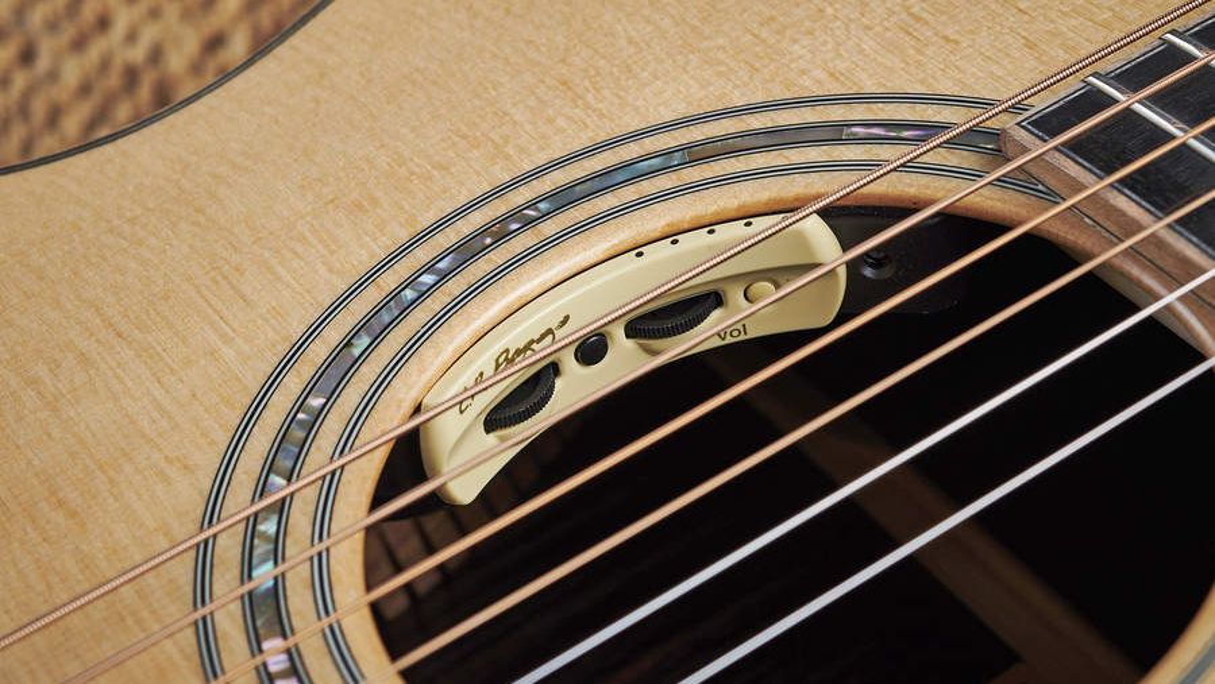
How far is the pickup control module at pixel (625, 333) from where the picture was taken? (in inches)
roughly 8.2 in
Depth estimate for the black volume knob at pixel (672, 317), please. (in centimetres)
roughly 21.0 cm
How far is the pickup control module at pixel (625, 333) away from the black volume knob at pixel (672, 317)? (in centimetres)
roughly 0.6 cm
